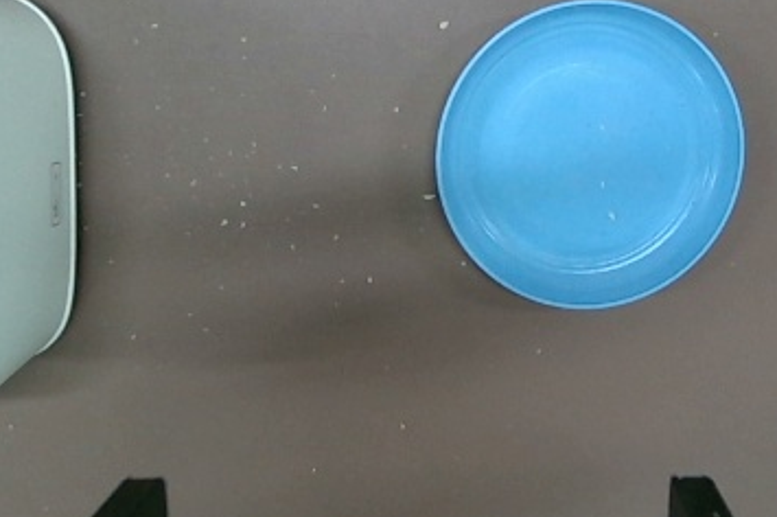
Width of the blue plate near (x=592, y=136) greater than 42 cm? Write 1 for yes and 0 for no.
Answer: 0
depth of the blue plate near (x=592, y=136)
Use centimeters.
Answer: 55.3
